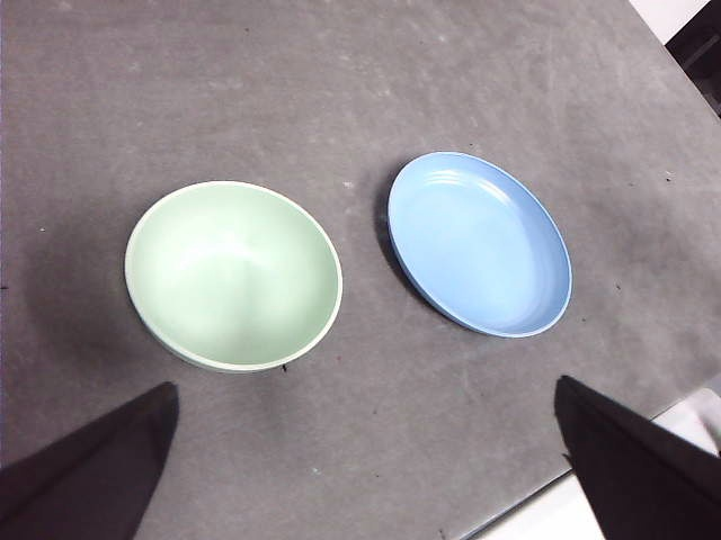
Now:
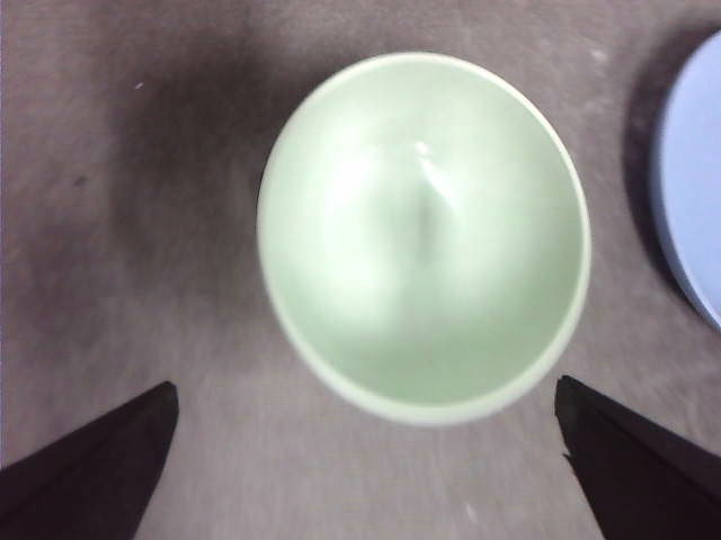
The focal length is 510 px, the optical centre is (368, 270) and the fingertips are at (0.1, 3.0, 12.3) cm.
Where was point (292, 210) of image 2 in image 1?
[150, 276]
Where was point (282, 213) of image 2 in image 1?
[142, 275]
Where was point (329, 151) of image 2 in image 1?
[170, 240]
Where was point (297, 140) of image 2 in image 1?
[147, 231]
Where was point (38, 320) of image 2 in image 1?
out of view
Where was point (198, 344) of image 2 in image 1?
[94, 379]
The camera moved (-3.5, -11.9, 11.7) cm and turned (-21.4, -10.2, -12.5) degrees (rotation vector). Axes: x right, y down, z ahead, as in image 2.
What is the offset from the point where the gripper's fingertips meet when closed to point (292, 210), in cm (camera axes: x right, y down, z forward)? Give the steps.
Same point in image 1: (150, 276)
Lens distortion: small
Corrected for the turn = (150, 276) rotated by (21.4, 10.2, 12.5) degrees = (263, 43)
Disparity in y = 43 - 210 = -167 px
Pixels from centre = 43 - 270 = -227 px
Depth = (focal length * move down - pixels from centre * move ahead) / disparity = (510 * (-11.9) - (-227) * 11.7) / (-167) = (-6069 - (-2655.9)) / (-167) = -3413.1 / (-167) = 20.4 cm
Right of the camera = (x - centre x) * depth / focal length = (292 - 368) * 20.4 / 510 = -3.0 cm
Down from the camera = (y - centre y) * depth / focal length = (210 - 270) * 20.4 / 510 = -2.4 cm
From the fingertips = (right, down, depth) - fingertips = (-3.0, -2.4, 20.4) - (0.1, 3.0, 12.3) = (-3.1, -5.4, 8.1) cm
Would closing now pinch that exact spot? no
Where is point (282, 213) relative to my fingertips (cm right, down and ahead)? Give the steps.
Same point in image 1: (142, 275)
Lens distortion: small
Corrected for the turn = (142, 275) rotated by (21.4, 10.2, 12.5) degrees = (255, 41)
Disparity in y = 41 - 213 = -172 px
Pixels from centre = 41 - 270 = -229 px
Depth = (focal length * move down - pixels from centre * move ahead) / disparity = (510 * (-11.9) - (-229) * 11.7) / (-172) = (-6069 - (-2679.3)) / (-172) = -3389.7 / (-172) = 19.7 cm
Right of the camera = (x - centre x) * depth / focal length = (282 - 368) * 19.7 / 510 = -3.3 cm
Down from the camera = (y - centre y) * depth / focal length = (213 - 270) * 19.7 / 510 = -2.2 cm
From the fingertips = (right, down, depth) - fingertips = (-3.3, -2.2, 19.7) - (0.1, 3.0, 12.3) = (-3.4, -5.2, 7.4) cm
Would closing now pinch that exact spot? no
